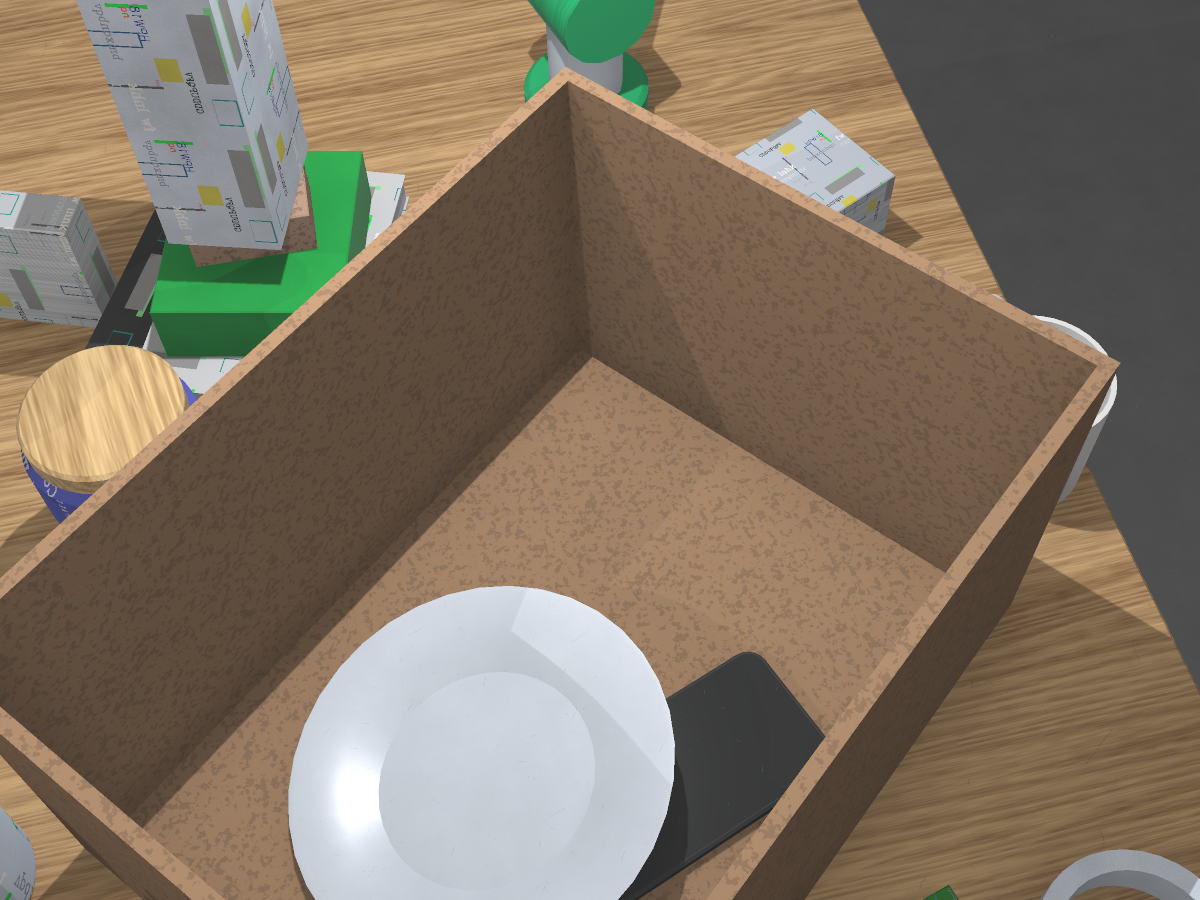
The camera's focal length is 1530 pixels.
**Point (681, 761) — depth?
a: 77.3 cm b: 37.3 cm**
a

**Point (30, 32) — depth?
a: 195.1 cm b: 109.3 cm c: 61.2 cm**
b

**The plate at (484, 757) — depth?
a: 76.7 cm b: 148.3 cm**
a

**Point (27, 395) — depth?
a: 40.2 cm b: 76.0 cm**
b

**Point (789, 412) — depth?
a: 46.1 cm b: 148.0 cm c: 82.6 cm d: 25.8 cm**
c

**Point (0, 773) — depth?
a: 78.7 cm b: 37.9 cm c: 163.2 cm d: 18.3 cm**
a

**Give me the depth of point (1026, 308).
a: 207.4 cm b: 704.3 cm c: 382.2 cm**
a

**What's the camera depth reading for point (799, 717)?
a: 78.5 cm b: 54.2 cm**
a

